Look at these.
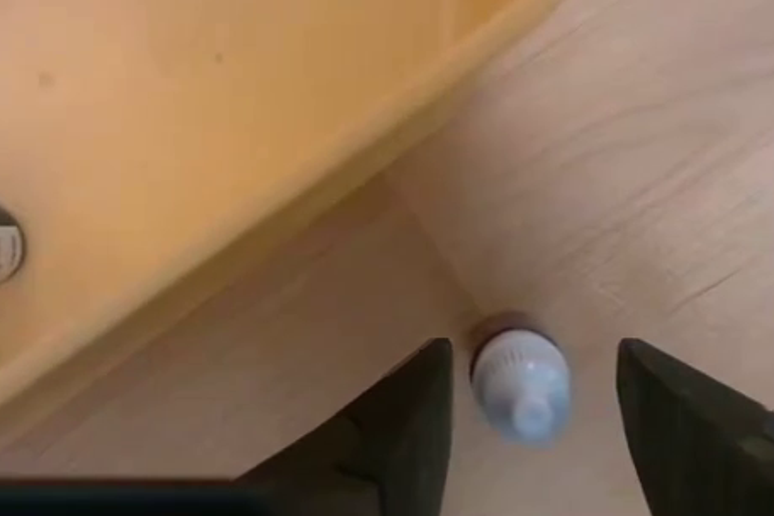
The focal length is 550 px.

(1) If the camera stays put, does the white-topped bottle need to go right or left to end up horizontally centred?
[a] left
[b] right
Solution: [a] left
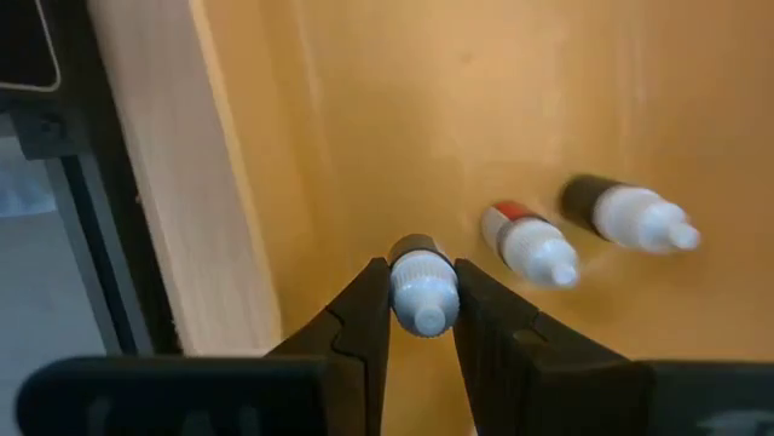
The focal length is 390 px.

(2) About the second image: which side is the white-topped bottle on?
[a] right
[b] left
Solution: [a] right
